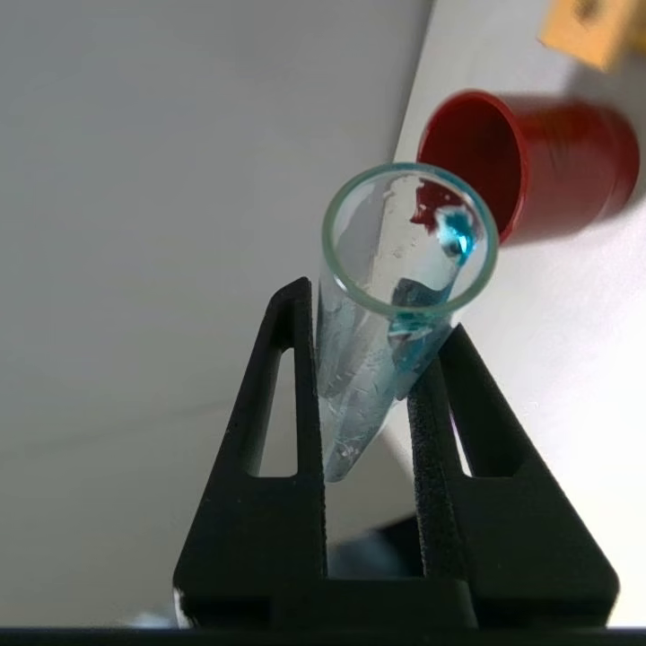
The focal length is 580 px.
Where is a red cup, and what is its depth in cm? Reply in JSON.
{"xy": [545, 166], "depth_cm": 26.3}
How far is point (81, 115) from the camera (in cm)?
37.2
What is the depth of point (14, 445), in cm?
52.6
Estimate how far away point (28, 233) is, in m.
0.407
